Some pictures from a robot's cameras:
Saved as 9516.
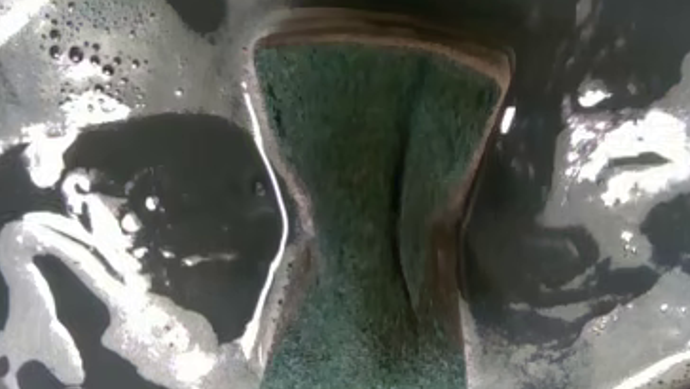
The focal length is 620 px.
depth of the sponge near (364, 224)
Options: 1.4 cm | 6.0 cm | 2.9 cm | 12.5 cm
12.5 cm
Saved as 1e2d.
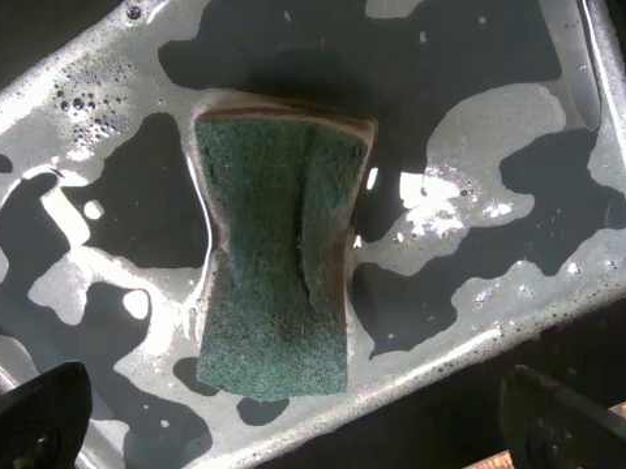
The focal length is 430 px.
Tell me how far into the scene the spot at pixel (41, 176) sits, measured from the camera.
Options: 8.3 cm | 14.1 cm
14.1 cm
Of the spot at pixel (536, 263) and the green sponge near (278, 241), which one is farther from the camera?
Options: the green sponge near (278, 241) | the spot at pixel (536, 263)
the spot at pixel (536, 263)
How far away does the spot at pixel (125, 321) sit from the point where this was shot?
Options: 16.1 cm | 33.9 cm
16.1 cm
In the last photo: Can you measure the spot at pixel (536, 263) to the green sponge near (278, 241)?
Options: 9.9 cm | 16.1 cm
9.9 cm
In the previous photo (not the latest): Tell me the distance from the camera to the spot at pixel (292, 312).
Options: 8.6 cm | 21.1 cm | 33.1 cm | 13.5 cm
13.5 cm
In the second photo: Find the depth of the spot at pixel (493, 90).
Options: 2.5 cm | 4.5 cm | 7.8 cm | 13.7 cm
13.7 cm
